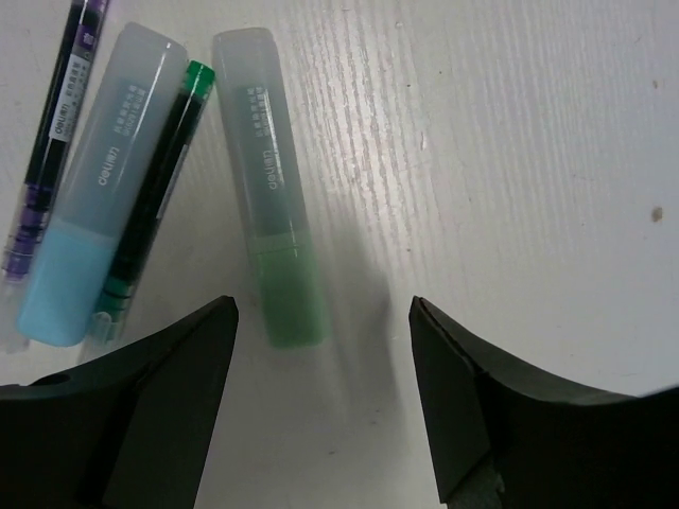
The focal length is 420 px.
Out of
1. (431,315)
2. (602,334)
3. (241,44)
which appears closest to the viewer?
(431,315)

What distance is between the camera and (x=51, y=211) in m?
0.15

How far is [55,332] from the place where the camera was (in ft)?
0.49

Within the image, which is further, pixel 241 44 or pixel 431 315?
pixel 241 44

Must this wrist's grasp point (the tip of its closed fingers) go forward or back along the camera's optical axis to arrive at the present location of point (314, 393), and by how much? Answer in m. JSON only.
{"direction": "forward", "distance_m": 0.032}

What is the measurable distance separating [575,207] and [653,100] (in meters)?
0.05

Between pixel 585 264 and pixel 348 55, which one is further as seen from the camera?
pixel 585 264

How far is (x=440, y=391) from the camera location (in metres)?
0.11

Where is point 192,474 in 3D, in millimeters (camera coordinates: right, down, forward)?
(-39, 56, 108)

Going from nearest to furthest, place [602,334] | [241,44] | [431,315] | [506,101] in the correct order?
[431,315]
[241,44]
[506,101]
[602,334]

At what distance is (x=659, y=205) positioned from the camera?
0.18 metres

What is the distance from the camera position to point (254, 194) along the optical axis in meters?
0.15

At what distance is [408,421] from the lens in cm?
18.8

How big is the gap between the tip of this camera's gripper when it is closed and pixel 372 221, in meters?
0.04

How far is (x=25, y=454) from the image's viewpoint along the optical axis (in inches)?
2.16

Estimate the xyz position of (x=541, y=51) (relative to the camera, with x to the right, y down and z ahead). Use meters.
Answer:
(0.081, -0.084, 0.165)

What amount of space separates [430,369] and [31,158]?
15.5 centimetres

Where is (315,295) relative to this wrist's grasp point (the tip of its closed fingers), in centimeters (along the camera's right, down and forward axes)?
(-0.3, -0.3, 1.2)

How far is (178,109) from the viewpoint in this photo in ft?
0.49

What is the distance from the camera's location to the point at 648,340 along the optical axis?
0.19 meters

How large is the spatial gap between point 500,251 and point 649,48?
4.05 inches

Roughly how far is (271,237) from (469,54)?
106 millimetres

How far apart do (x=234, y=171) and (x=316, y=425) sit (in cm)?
11.4

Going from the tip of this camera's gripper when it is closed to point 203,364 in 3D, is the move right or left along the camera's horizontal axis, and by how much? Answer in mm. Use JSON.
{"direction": "left", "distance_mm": 32}

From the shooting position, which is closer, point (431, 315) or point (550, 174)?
point (431, 315)

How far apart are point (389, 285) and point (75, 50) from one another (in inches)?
5.69

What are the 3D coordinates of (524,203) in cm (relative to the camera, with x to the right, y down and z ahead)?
(7.9, -2.5, 17.6)
